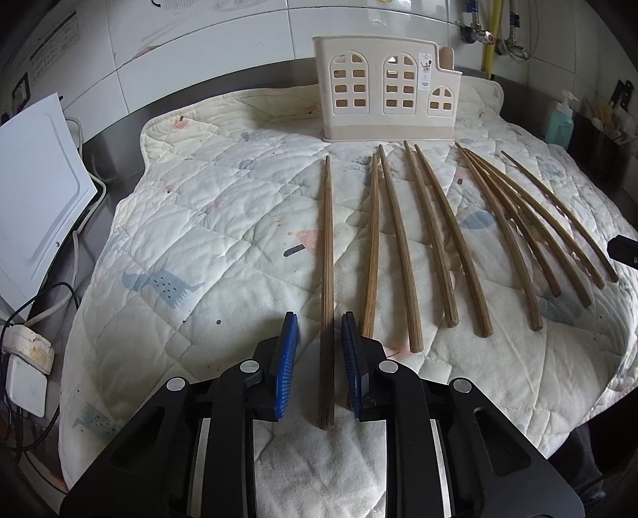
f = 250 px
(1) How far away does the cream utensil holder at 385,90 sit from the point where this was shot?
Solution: I'd estimate 23.7 cm.
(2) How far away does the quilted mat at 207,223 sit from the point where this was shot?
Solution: I'd estimate 19.7 cm.
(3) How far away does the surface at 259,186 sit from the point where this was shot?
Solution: I'd estimate 22.8 cm.
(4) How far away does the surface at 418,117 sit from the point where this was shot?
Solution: I'd estimate 26.2 cm.
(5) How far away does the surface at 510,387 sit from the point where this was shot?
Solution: I'd estimate 8.7 cm.
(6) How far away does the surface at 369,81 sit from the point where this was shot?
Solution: I'd estimate 23.0 cm.
